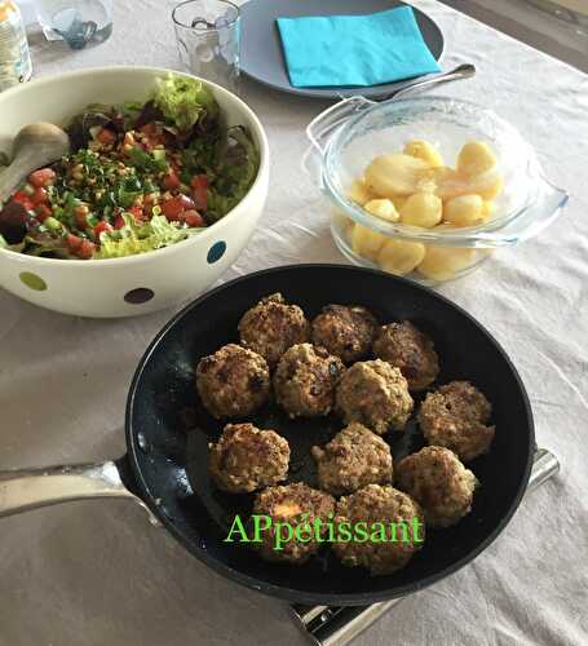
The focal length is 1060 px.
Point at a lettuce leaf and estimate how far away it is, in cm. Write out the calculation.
Pixel: (141, 237)
Opposite edges: (100, 246), (202, 229)
Apparent span = sqrt((202 - 100)^2 + (246 - 229)^2) = 103 px
Physical span ≈ 8.1 cm
Depth = focal length * physical span / apparent span = 1060 * 8.1 / 103 = 83.4 cm
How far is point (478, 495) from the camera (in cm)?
74.6
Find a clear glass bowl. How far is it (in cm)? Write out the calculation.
Pixel: (449, 135)
Opposite edges: (309, 137), (555, 215)
Apparent span = sqrt((555 - 309)^2 + (215 - 137)^2) = 258 px
Physical span ≈ 22.6 cm
Depth = focal length * physical span / apparent span = 1060 * 22.6 / 258 = 92.9 cm
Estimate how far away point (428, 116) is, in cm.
98.6
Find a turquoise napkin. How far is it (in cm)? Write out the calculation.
Pixel: (354, 49)
Opposite edges: (284, 51), (428, 48)
Apparent span = sqrt((428 - 284)^2 + (51 - 48)^2) = 144 px
Physical span ≈ 15.0 cm
Depth = focal length * physical span / apparent span = 1060 * 15.0 / 144 = 110.4 cm
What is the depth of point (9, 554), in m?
0.743
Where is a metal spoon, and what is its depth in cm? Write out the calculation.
Pixel: (433, 80)
Opposite edges: (378, 98), (474, 67)
Apparent span = sqrt((474 - 378)^2 + (98 - 67)^2) = 101 px
Physical span ≈ 10.6 cm
Depth = focal length * physical span / apparent span = 1060 * 10.6 / 101 = 111.2 cm
